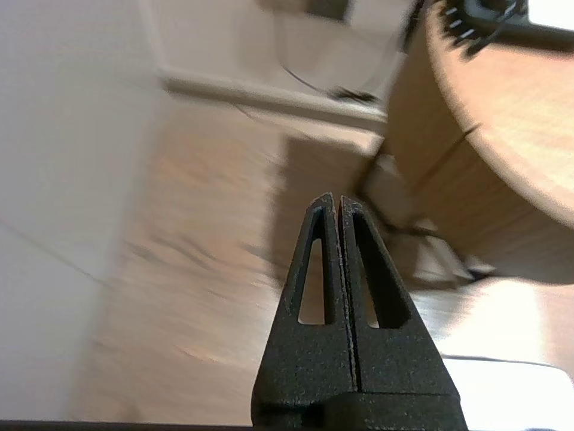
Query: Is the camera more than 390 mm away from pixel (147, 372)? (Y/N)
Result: Y.
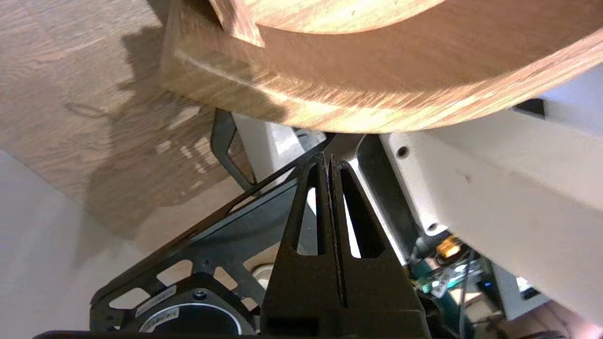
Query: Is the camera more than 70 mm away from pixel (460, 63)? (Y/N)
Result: Y.
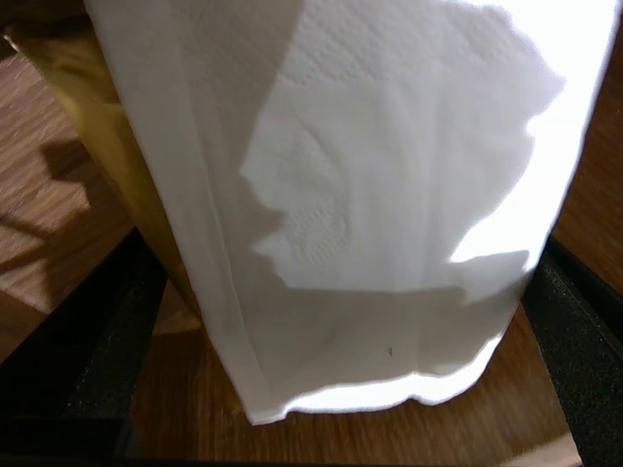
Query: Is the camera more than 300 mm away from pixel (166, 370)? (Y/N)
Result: N.
